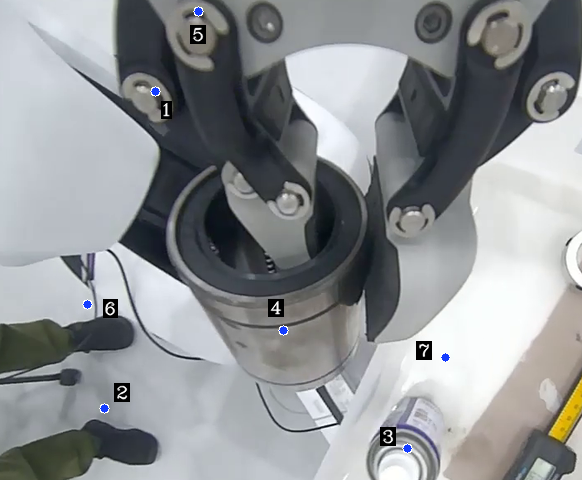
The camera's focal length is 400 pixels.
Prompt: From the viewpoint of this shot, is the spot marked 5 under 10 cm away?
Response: yes

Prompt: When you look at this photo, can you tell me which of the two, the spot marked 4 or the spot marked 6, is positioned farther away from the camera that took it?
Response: the spot marked 6

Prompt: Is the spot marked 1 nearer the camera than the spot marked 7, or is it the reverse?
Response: the spot marked 1

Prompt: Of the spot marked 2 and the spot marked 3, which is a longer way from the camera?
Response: the spot marked 2

